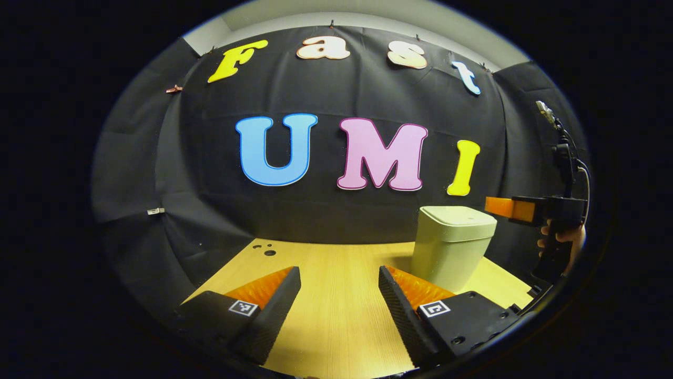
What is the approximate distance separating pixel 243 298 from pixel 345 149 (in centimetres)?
60.5

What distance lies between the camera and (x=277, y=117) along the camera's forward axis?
0.565 meters

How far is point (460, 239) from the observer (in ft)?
0.932

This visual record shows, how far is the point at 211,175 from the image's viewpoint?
62.0cm

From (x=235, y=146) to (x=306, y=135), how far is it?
311 mm

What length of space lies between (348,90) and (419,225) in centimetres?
60.6

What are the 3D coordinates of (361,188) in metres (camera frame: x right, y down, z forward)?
(0.099, -0.029, 0.653)

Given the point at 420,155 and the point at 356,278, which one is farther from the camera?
the point at 420,155

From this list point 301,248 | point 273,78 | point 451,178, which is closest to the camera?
point 273,78

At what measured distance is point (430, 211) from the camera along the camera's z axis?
1.297 feet

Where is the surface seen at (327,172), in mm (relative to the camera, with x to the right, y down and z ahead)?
(-35, -100, 638)

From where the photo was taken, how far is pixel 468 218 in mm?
309

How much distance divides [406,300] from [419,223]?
1.389 feet

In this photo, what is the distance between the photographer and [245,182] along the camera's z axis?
0.641 meters

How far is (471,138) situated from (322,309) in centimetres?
95.2

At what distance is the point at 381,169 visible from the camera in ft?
2.044

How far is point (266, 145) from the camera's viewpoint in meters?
0.595

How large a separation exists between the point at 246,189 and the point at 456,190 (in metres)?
0.934

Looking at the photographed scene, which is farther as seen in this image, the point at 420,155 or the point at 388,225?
the point at 388,225

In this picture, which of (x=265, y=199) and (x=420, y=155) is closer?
(x=420, y=155)

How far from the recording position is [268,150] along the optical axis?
0.602 m

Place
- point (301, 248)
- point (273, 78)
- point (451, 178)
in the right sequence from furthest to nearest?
point (301, 248) > point (451, 178) > point (273, 78)

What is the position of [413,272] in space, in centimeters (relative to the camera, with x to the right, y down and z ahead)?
(26.0, 29.7, 47.4)
